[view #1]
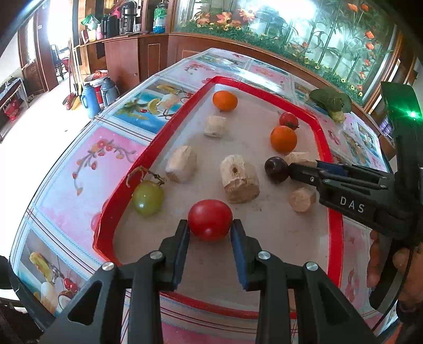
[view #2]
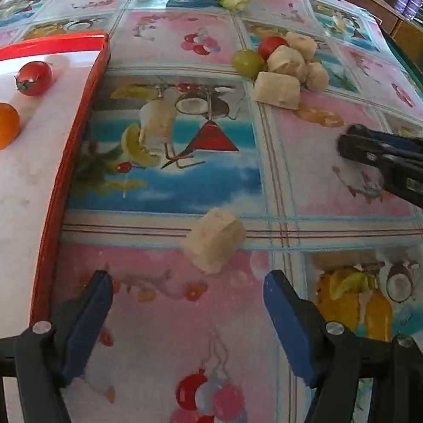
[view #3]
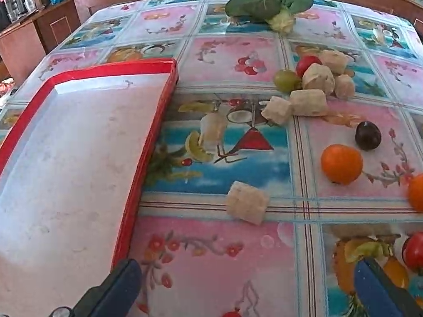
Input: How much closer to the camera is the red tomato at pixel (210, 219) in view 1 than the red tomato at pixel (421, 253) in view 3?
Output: 4.2 centimeters.
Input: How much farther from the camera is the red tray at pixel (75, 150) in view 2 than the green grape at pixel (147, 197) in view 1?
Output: 2.8 centimeters.
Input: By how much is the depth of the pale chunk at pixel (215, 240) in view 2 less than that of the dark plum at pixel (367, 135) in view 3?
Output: 9.1 centimeters.
